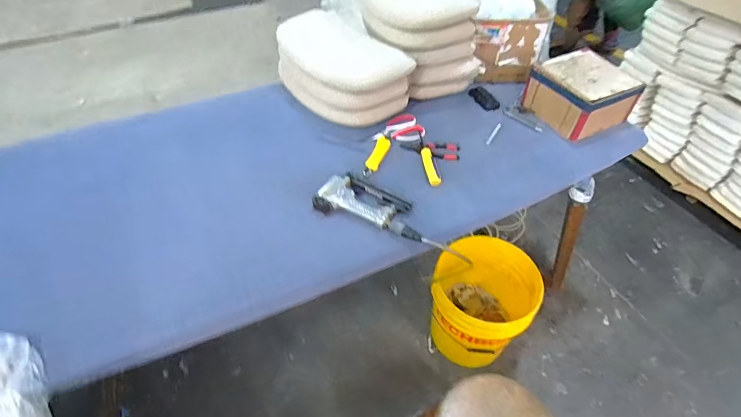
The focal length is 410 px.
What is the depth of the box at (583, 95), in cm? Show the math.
Endpoints: (534, 65), (623, 122)
Actual size ≈ 30.2 cm
Size in the image = √((623 - 534)² + (122 - 65)²) = 106 px
Distance from the camera = focal length × actual size / size in the image = 410 × 30.2 / 106 = 116.8 cm
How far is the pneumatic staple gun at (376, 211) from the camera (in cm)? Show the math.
Endpoints: (311, 201), (421, 234)
Actual size ≈ 26.4 cm
Size in the image = √((421 - 311)² + (234 - 201)²) = 115 px
Distance from the camera = focal length × actual size / size in the image = 410 × 26.4 / 115 = 94.1 cm
